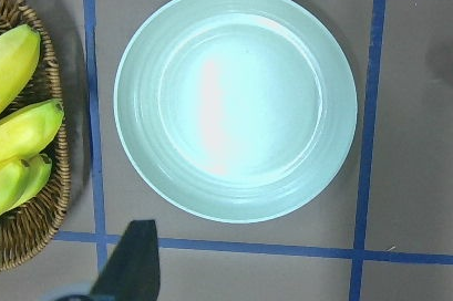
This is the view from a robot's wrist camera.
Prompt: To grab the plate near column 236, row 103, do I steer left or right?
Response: left

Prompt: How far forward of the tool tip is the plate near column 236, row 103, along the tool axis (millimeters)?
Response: 277 mm

